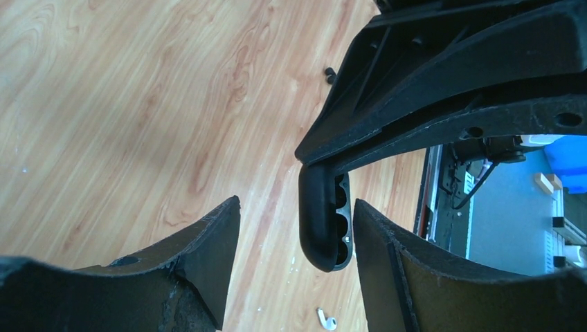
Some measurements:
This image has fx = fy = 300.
| spatial distance point (209,221) to point (432,109) (millimeters) | 104 |
| spatial distance point (403,185) to point (201,124) (millimeters) | 352 |
| depth order point (432,109) vs point (201,124) - farther | point (201,124) |
| point (340,179) / point (442,216) distance (millimeters) | 468 |
| more distant of point (340,179) / point (442,216) | point (442,216) |
